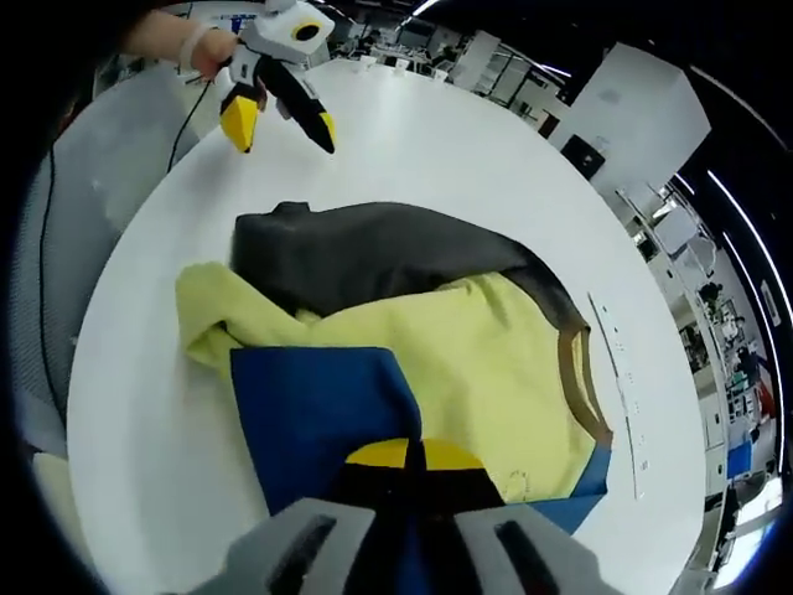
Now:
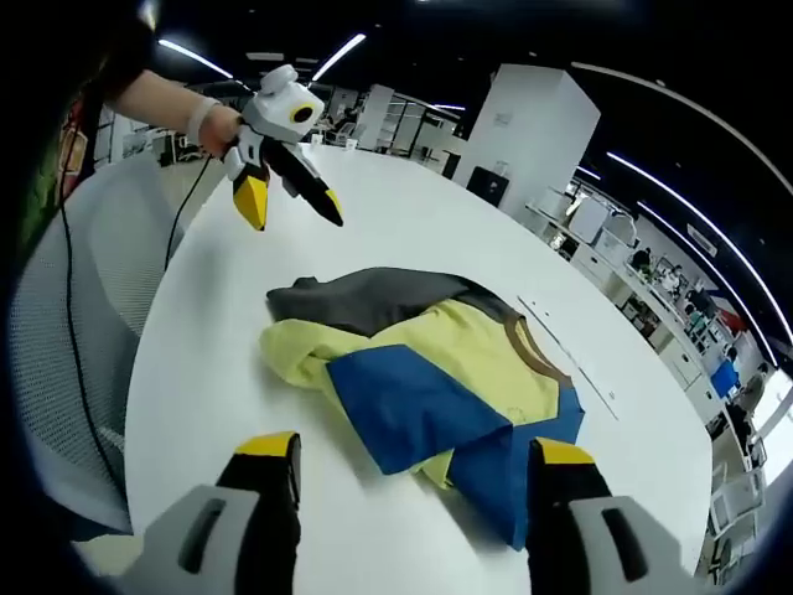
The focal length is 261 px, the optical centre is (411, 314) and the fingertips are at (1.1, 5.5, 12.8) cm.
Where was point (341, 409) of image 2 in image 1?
[241, 432]
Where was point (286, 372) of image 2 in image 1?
[187, 342]
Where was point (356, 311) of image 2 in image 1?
[315, 271]
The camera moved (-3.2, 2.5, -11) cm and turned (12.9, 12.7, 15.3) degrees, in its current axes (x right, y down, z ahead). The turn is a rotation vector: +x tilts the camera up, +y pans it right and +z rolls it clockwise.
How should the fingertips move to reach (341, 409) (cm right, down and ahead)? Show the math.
In image 1: (241, 432)
Lens distortion: too large to triangulate
Estimated depth ≈ 17.1 cm
Right of the camera ≈ -4.9 cm
Down from the camera ≈ 6.7 cm
From the fingertips = (right, down, depth) − fingertips = (-4.9, 6.7, 17.1) − (1.1, 5.5, 12.8) = (-6.0, 1.2, 4.3) cm
Between the fingers? no
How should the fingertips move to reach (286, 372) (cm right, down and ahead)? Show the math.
In image 1: (187, 342)
Lens distortion: too large to triangulate
Estimated depth ≈ 16.3 cm
Right of the camera ≈ -8.6 cm
Down from the camera ≈ 4.0 cm
From the fingertips = (right, down, depth) − fingertips = (-8.6, 4.0, 16.3) − (1.1, 5.5, 12.8) = (-9.7, -1.5, 3.5) cm
Between the fingers? no
